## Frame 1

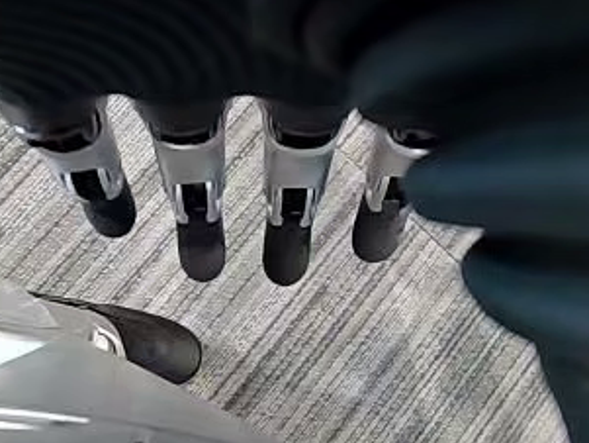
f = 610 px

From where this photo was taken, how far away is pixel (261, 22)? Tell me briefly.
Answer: The estimated depth of pixel (261, 22) from the camera is 7.9 cm.
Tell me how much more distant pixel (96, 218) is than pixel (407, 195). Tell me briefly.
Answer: The difference in camera distance, pixel (96, 218) minus pixel (407, 195), is 10.9 cm.
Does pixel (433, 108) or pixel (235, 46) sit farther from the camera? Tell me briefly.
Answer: Comparing pixel (235, 46) and pixel (433, 108), the more distant object is pixel (235, 46).
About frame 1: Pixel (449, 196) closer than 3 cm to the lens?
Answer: nope
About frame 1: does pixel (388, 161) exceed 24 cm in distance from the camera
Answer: nope
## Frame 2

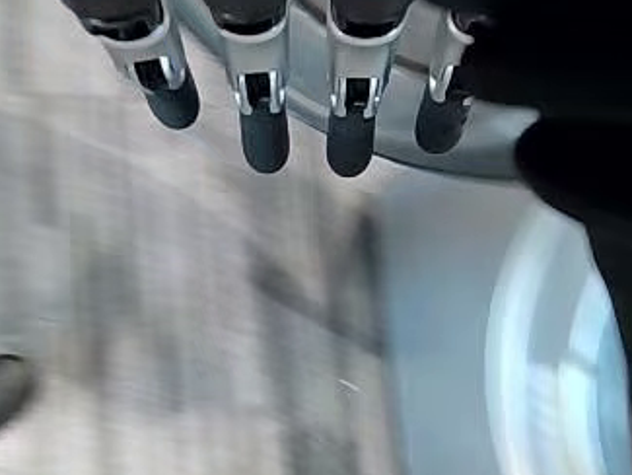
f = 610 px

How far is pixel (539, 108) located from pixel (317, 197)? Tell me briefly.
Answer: The actual distance between pixel (539, 108) and pixel (317, 197) is close to 55.0 cm.
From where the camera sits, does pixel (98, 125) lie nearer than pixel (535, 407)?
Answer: nope
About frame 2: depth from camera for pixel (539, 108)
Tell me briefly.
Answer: In camera coordinates, pixel (539, 108) has a depth of 6.0 cm.
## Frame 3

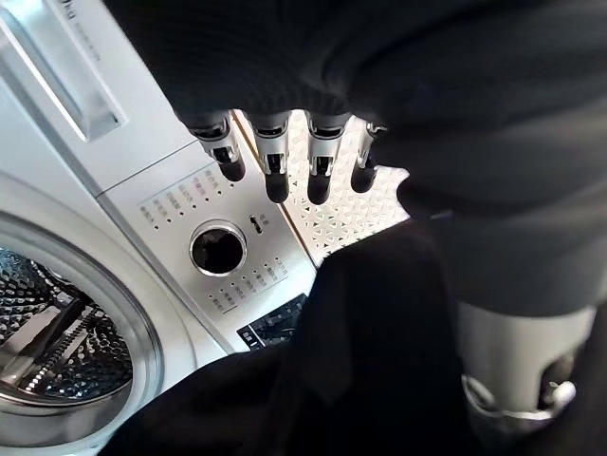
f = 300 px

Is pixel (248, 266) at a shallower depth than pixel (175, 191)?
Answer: nope
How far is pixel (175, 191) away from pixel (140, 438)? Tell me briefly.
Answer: Taking depth into account, pixel (175, 191) and pixel (140, 438) are 18.2 cm apart.
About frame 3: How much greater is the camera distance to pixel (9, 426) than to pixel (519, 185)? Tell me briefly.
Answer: From the camera, pixel (9, 426) is more distant than pixel (519, 185) by 29.5 cm.
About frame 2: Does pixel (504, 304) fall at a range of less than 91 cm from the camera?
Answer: yep
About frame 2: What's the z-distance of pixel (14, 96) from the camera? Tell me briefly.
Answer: Seen from the camera, pixel (14, 96) lies at a depth of 52.7 cm.
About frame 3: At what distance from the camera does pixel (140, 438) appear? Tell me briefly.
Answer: The camera sees pixel (140, 438) at a depth of 14.0 cm.
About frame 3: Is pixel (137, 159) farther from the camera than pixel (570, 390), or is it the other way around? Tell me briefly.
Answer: Looking at pixel (137, 159) and pixel (570, 390), the one further back is pixel (137, 159).
